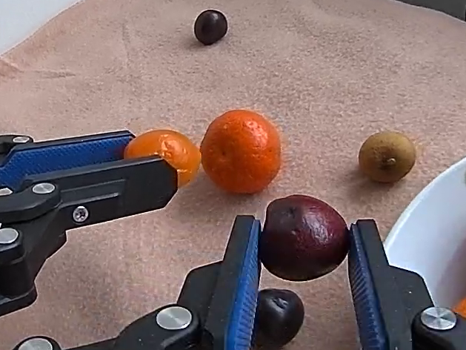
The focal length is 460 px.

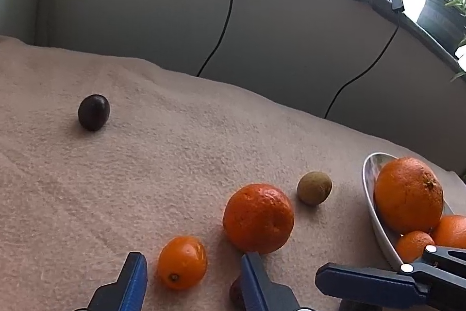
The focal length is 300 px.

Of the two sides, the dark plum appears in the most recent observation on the left.
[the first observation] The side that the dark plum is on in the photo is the right.
